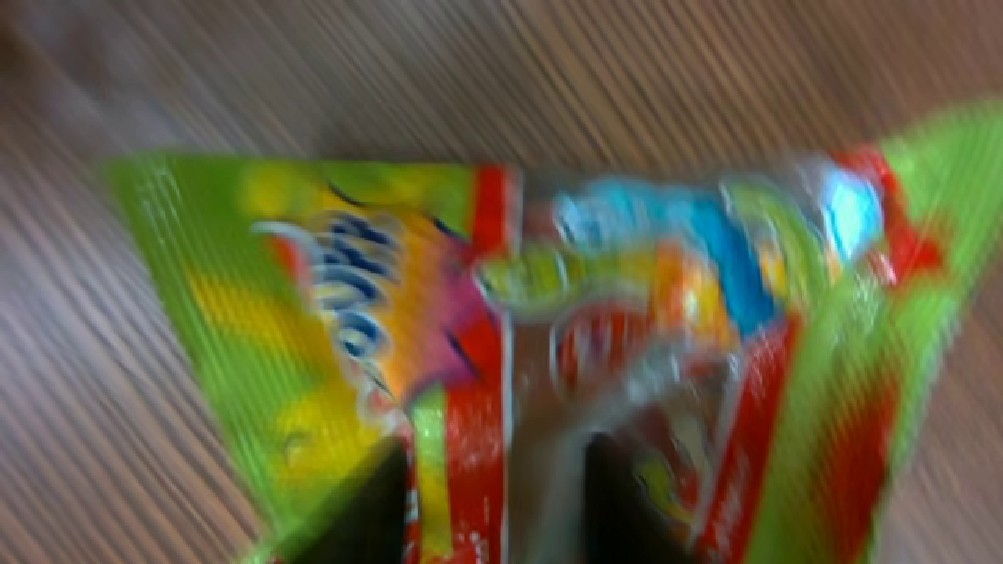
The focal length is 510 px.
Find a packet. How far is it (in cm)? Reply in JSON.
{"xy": [732, 304], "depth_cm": 11.7}
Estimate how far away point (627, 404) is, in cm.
12.3
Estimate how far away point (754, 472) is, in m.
0.125
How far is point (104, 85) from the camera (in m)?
0.135
